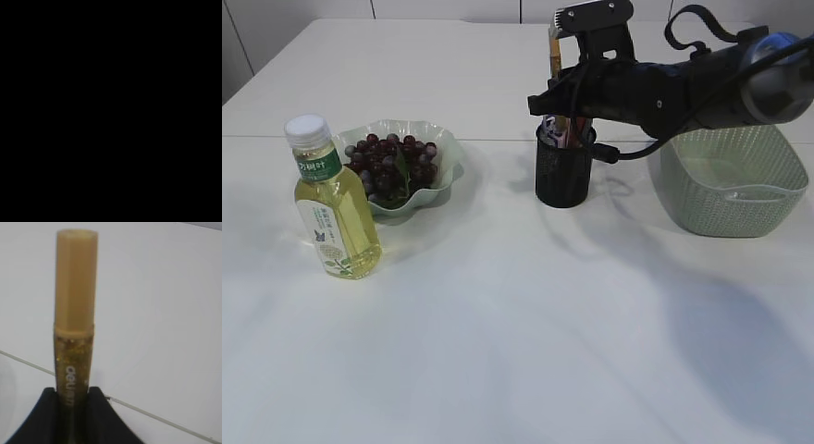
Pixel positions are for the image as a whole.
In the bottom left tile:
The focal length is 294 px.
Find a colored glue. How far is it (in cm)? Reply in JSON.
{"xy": [74, 321], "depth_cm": 9.4}
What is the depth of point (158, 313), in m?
0.450
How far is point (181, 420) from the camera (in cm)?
31.3
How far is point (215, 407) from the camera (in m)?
0.326
